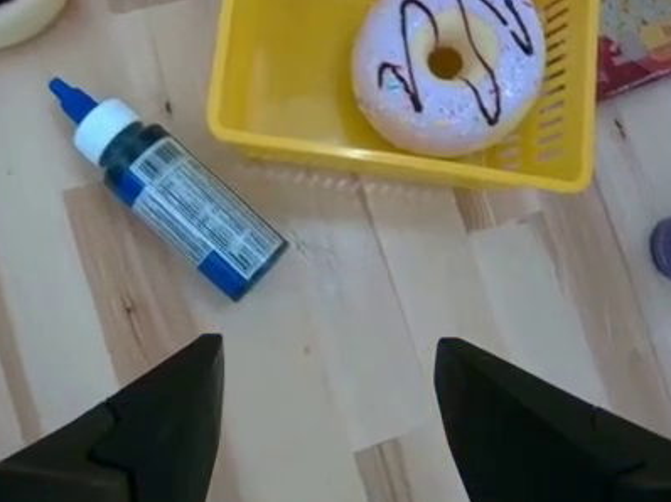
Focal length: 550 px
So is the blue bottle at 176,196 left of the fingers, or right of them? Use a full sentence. Aligning the TCP with the blue bottle at 176,196 requires a shift to the left.
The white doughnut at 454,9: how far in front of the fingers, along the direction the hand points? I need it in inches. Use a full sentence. The white doughnut at 454,9 lies ahead of the gripper tips, along the gripper axis, by 6.4 inches.
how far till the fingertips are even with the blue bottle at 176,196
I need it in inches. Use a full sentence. The axial distance from the jaws to the blue bottle at 176,196 is 4.6 inches.
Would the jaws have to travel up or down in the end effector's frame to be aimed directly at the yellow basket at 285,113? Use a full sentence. To aim directly at the yellow basket at 285,113, the end effector must shift, in its own frame, up.
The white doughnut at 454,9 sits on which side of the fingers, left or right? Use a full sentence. Relative to my fingers, the white doughnut at 454,9 is on my right.
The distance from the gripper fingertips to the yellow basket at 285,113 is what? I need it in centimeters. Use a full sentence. The yellow basket at 285,113 sits 17.6 centimeters from the gripper's fingertips.
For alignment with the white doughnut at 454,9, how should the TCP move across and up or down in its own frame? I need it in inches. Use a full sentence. The sideways and vertical offset from the gripper's axis to the white doughnut at 454,9 is 2.5 inches right and 3.0 inches up.
